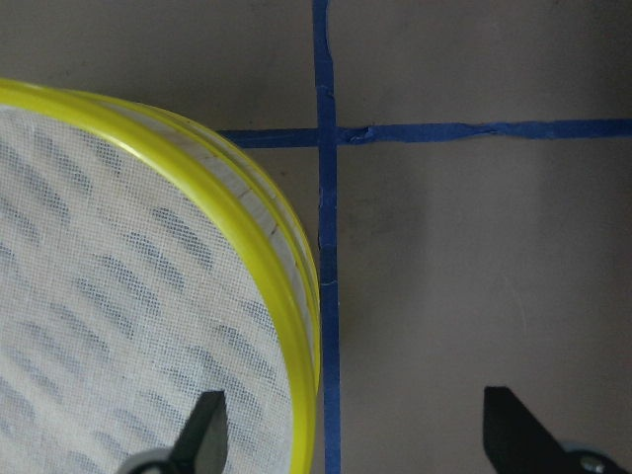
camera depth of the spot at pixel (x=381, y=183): 26 centimeters
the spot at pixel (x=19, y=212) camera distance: 17 centimeters
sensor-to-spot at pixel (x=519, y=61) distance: 24 centimeters
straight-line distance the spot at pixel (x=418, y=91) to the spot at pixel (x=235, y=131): 10 centimeters
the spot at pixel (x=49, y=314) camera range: 18 centimeters
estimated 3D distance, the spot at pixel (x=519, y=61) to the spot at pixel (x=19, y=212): 25 centimeters
